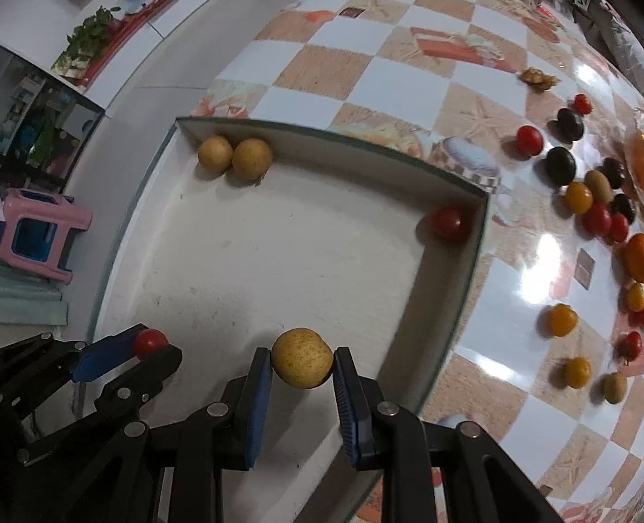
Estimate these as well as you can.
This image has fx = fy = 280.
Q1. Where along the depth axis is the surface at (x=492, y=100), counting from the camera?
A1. It's 6.5in away.

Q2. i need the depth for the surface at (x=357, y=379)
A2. The surface at (x=357, y=379) sits about 3.6in away.

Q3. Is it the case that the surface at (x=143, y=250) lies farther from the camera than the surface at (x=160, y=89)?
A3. No

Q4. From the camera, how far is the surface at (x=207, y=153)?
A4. Estimated at 6.6in.

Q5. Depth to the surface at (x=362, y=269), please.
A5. The camera is 6.2in from the surface at (x=362, y=269).

